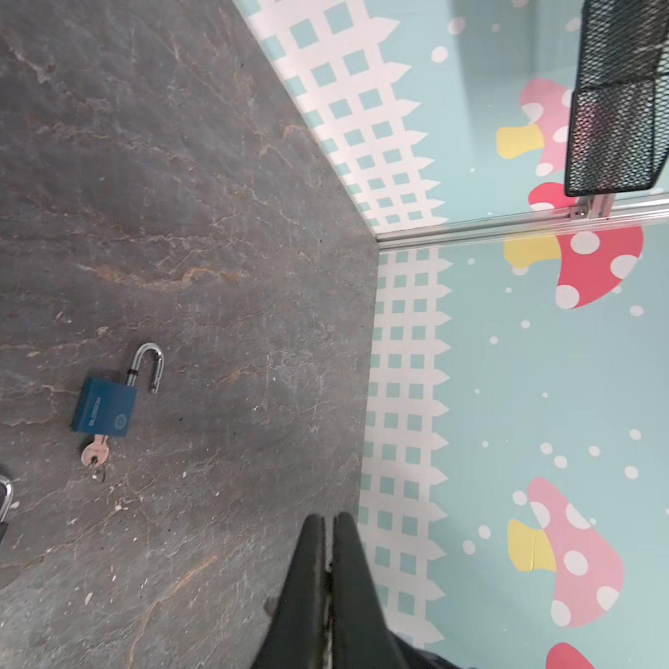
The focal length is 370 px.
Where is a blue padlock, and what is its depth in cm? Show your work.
Location: (107, 400)
Edge pixels: (87, 432), (152, 343)
Apparent size = √((152 − 87)² + (432 − 343)²) = 110 px
Actual size ≈ 7.8 cm
Depth = focal length × actual size ÷ apparent size = 370 × 7.8 ÷ 110 = 26.2 cm
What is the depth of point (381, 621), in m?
0.062
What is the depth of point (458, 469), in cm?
70.6
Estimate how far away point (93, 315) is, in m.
0.271
